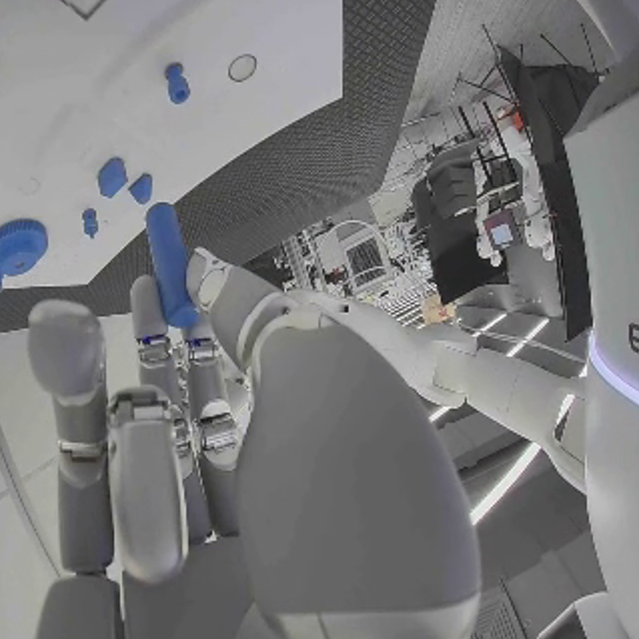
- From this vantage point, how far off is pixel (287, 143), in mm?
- 308 mm, roughly.
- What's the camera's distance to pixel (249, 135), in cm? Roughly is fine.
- It's 25 cm away.
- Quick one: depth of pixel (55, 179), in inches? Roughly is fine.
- Around 5 in.
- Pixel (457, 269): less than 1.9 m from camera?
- no
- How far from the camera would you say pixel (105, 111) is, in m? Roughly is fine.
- 0.13 m.
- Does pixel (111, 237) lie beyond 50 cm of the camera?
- no
